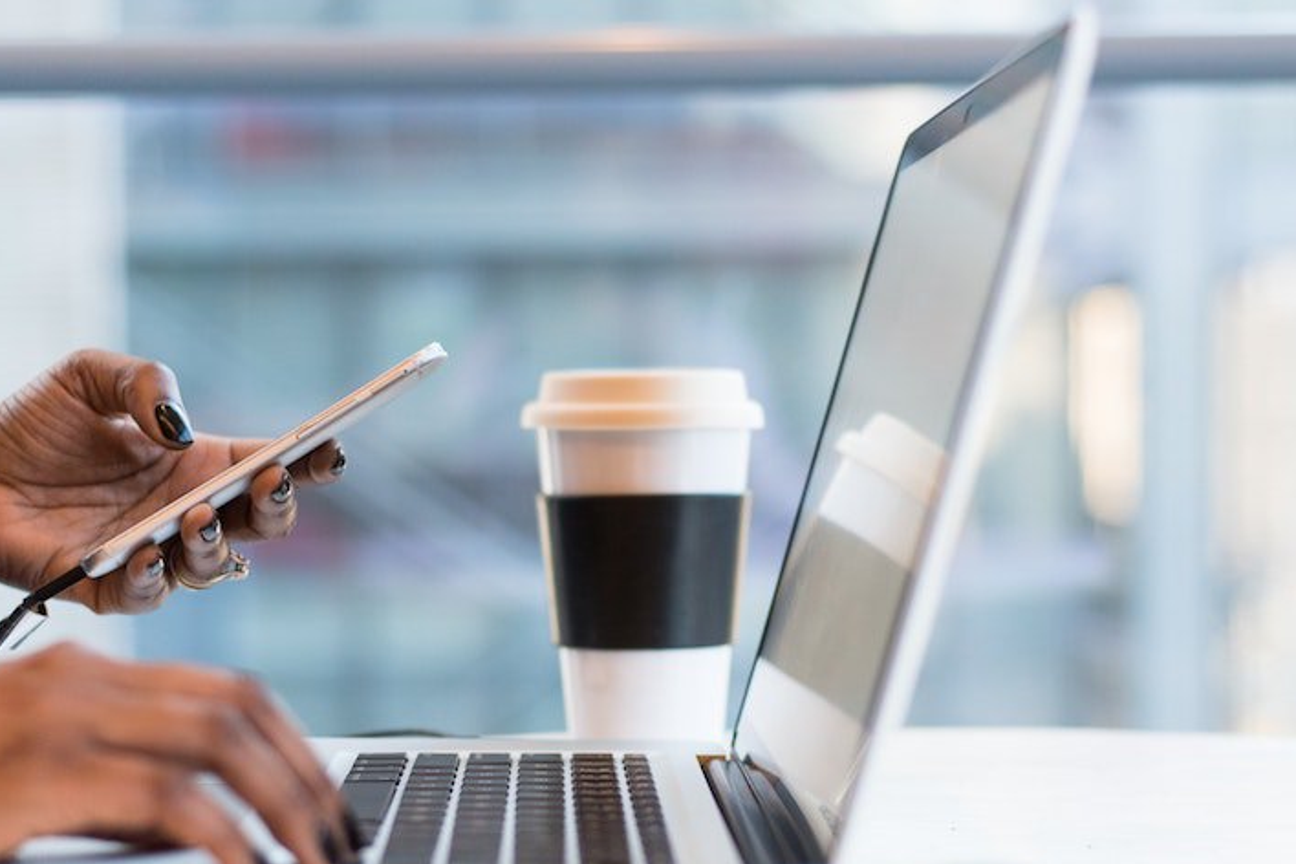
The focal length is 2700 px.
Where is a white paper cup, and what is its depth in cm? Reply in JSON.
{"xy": [645, 542], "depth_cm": 104.1}
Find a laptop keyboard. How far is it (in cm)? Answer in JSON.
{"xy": [513, 817], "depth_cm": 75.1}
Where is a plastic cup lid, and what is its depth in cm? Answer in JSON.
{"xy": [643, 399], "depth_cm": 103.7}
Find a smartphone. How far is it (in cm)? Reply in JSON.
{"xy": [268, 456], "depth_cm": 90.5}
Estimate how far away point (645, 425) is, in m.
1.02
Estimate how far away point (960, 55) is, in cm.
116.2
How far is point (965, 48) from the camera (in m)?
1.16
